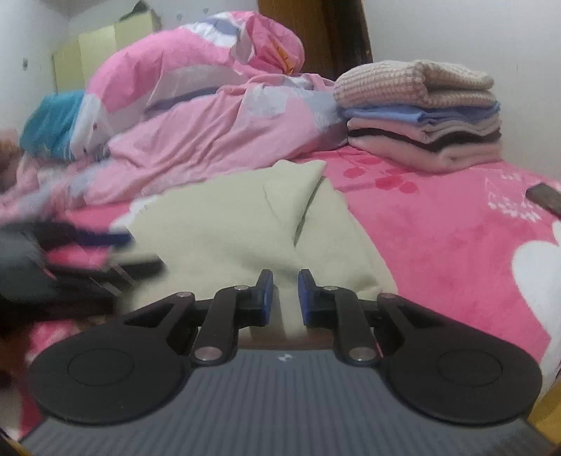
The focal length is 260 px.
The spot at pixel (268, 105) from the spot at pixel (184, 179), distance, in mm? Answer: That's roughly 256 mm.
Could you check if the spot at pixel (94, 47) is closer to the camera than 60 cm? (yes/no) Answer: No
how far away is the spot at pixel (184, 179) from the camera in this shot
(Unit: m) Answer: The spot at pixel (184, 179) sits about 0.52 m away.
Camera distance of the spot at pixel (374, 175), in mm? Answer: I'd estimate 408 mm.
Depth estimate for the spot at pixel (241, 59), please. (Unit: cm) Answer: Estimated at 67 cm.
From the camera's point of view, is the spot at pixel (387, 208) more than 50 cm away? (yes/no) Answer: No
